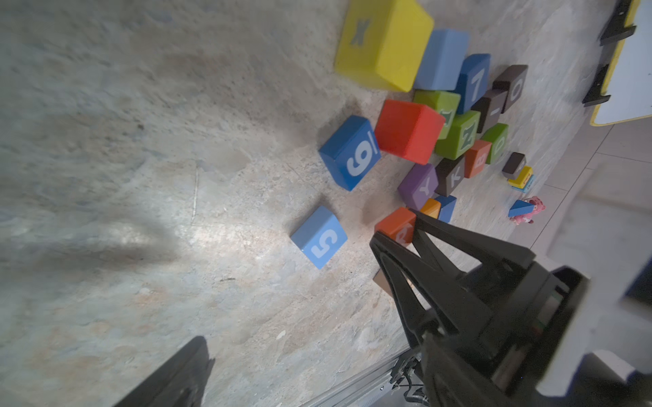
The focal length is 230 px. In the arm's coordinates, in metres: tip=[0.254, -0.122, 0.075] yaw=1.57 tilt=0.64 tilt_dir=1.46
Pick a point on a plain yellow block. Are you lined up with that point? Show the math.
Plain yellow block: pixel (431, 202)
Spot straight below the gripper: (254, 257)
Error right in the picture ~ 0.170 m
Error up in the picture ~ -0.011 m, after correcting for the viewing angle (in raw pixels, the point is above the landing spot)
Picture right, in the arm's axes = (cos(yaw), sin(yaw)) = (cos(1.57), sin(1.57)) = (0.001, 1.000)
Picture up, in the arm's axes = (-sin(yaw), cos(yaw)) = (-1.000, 0.001)
Move = error right * picture right + error up * picture up = 0.170 * (0.001, 1.000) + (-0.011) * (-1.000, 0.001) = (0.011, 0.170) m
Target = tip + move = (0.254, -0.122) + (0.011, 0.170) = (0.265, 0.048) m
Length of the move = sqrt(0.011**2 + 0.170**2) = 0.170 m
Lined up (within 0.02 m)? 0.170 >= 0.02, so no
